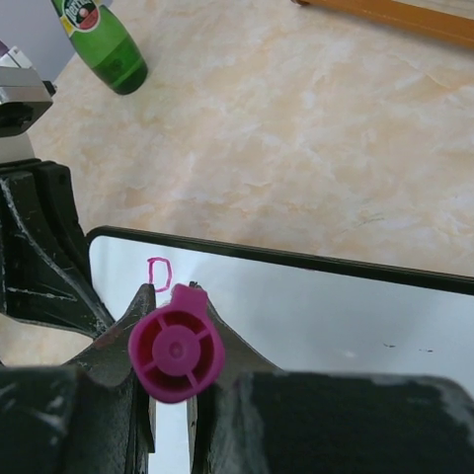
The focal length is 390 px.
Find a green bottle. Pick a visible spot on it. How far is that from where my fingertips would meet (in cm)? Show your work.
Where the fingertips would meet: pixel (175, 292), depth ≈ 14.9 cm
Green bottle: pixel (101, 39), depth ≈ 46.6 cm
Ahead = object depth - fingertip depth = 46.6 - 14.9 = 31.7 cm
Right of the fingertips ≈ -9.9 cm
Down from the fingertips ≈ -26.3 cm
Total distance = sqrt(ahead^2 + right^2 + down^2) = sqrt(31.7^2 + (-9.9)^2 + (-26.3)^2) = 42.4 cm
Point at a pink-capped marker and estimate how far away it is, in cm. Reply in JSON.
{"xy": [176, 345], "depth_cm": 7.6}
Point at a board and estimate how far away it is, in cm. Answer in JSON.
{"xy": [316, 315], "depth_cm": 17.0}
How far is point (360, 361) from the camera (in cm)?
16.3
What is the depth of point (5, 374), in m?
0.035
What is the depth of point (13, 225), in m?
0.245
